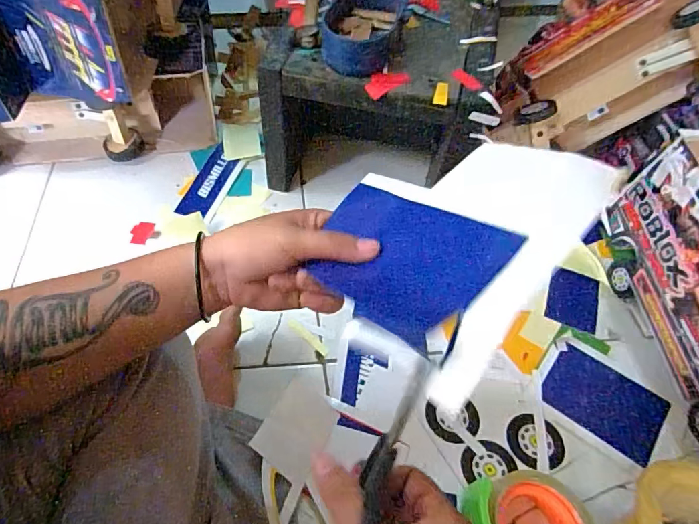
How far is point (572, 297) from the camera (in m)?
0.582
